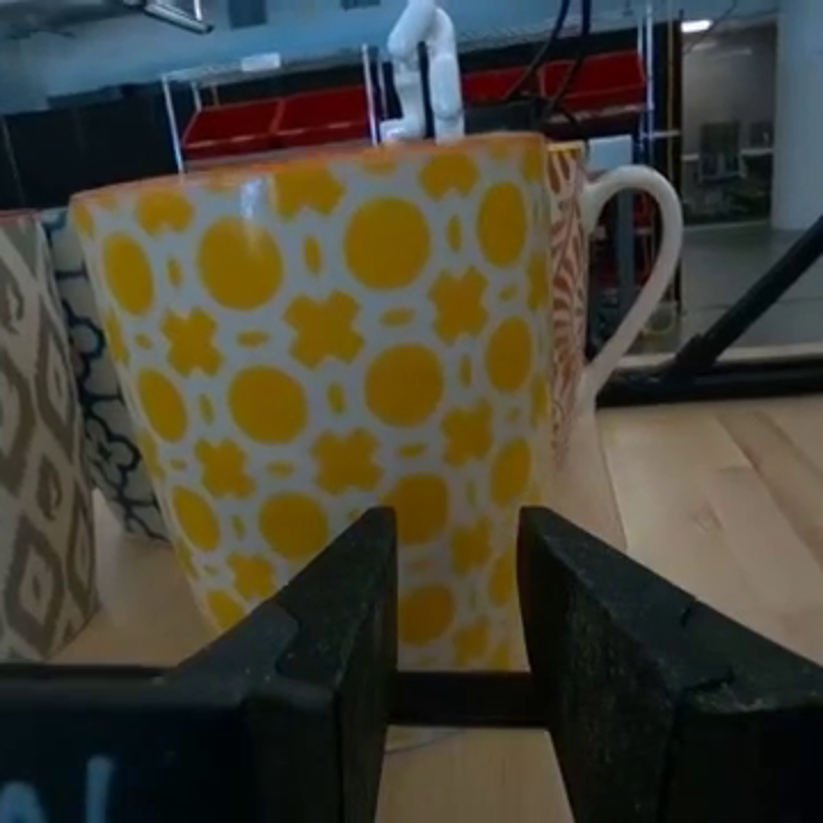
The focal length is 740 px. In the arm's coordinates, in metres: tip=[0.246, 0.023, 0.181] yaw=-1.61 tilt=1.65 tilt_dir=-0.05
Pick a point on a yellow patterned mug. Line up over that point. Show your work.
Yellow patterned mug: pixel (332, 389)
Spot straight below the gripper: below the picture
Error right in the picture ≈ -0.018 m
Error up in the picture ≈ 0.002 m
Picture right, in the arm's axes = (cos(yaw), sin(yaw)) = (cos(-1.61), sin(-1.61)) = (-0.039, -0.999)
Picture up, in the arm's axes = (-sin(yaw), cos(yaw)) = (0.999, -0.039)
Move = error right × picture right + error up × picture up = -0.018 × (-0.039, -0.999) + 0.002 × (0.999, -0.039) = (0.003, 0.018) m
Target = tip + move = (0.246, 0.023) + (0.003, 0.018) = (0.249, 0.041) m
Distance to move = √(0.003² + 0.018²) = 0.018 m
Lined up before moving (within 0.02 m)? 0.018 < 0.02, so yes
